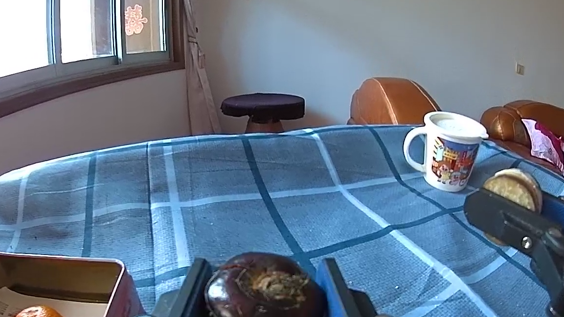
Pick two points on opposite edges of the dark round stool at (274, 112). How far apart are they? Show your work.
Real span: about 56.6 cm
Opposite edges: (222, 112), (304, 112)
Span in pixels = 304 - 222 = 82 px
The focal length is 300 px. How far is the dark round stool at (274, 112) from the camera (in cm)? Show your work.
Depth = focal length * real span / span in pixels = 300 * 56.6 / 82 = 207.1 cm
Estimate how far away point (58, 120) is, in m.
1.088
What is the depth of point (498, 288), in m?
0.198
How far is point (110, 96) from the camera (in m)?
1.420
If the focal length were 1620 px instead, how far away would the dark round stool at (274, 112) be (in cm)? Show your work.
Depth = focal length * real span / span in pixels = 1620 * 56.6 / 82 = 1118.2 cm
